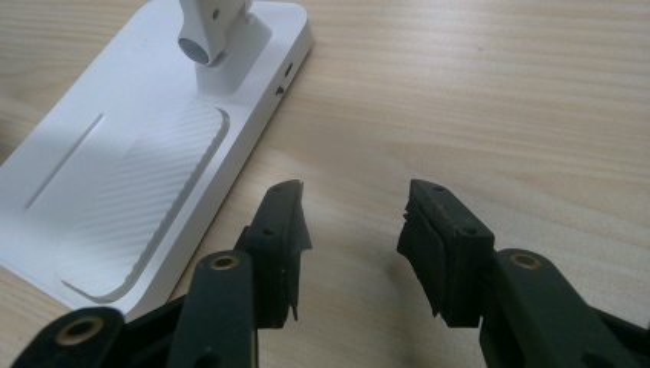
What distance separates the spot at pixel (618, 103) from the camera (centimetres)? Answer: The depth is 14cm.
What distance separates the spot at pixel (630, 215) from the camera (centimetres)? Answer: The depth is 12cm.
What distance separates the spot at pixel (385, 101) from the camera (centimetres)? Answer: The depth is 16cm.
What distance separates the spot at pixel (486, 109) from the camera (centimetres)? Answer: The depth is 15cm.
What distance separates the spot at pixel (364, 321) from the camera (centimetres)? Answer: The depth is 12cm.
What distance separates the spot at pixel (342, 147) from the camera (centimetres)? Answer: The depth is 15cm.
